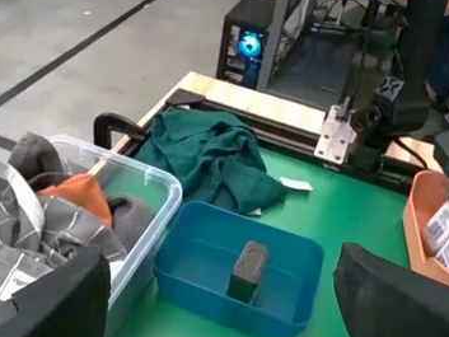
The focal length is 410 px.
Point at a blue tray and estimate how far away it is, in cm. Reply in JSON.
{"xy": [211, 233], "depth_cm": 57.0}
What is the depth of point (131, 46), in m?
2.956
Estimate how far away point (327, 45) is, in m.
2.838
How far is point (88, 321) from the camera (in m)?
0.086
